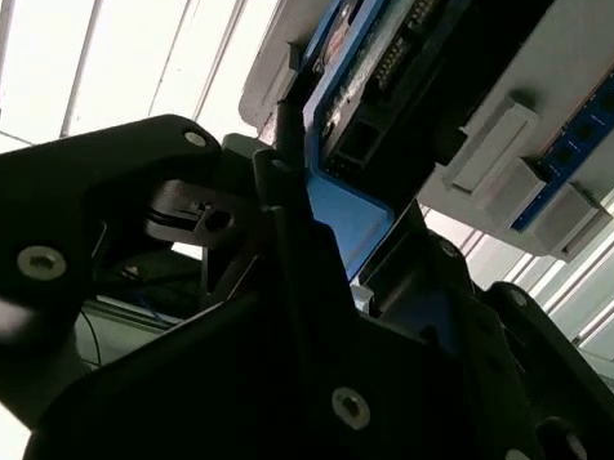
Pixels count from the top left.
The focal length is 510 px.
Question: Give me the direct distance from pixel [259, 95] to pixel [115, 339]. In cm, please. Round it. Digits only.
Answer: 119

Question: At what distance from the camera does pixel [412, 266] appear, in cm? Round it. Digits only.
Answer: 12

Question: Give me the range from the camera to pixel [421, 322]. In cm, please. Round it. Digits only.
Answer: 10

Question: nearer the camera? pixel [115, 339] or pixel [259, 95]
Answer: pixel [259, 95]

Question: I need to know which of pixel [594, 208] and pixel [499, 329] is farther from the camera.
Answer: pixel [594, 208]

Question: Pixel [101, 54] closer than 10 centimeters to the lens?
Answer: No.

